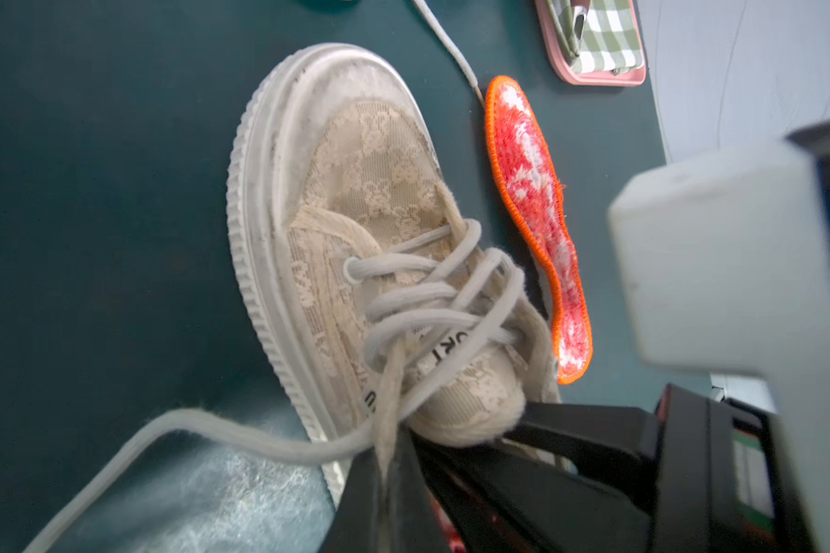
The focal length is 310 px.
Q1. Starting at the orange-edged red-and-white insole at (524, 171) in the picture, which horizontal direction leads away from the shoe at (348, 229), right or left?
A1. right

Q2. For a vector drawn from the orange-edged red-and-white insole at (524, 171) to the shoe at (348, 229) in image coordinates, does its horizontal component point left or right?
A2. left

